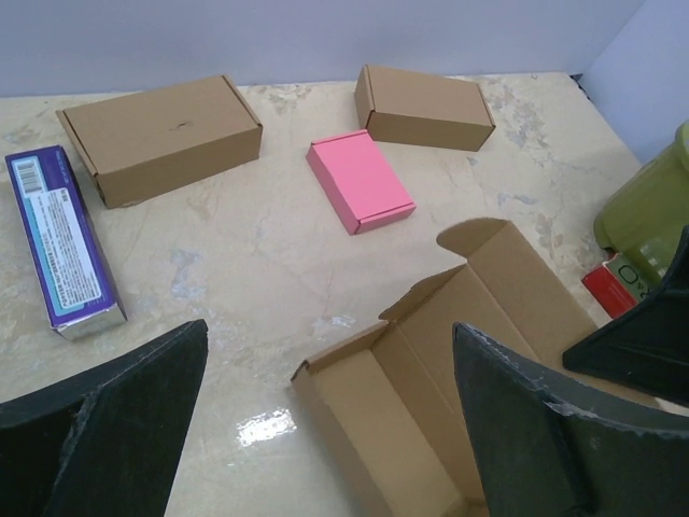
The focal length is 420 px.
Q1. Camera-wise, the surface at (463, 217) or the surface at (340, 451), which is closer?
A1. the surface at (340, 451)

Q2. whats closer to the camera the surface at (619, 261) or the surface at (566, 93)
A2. the surface at (619, 261)

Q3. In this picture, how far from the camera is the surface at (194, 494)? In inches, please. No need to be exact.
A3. 13 in

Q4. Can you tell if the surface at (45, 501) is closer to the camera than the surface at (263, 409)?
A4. yes

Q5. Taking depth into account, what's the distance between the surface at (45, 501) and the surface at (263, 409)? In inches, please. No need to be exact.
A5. 13 in

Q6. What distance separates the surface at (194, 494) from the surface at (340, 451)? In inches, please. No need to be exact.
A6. 5 in

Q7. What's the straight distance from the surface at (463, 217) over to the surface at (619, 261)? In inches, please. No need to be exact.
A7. 8 in

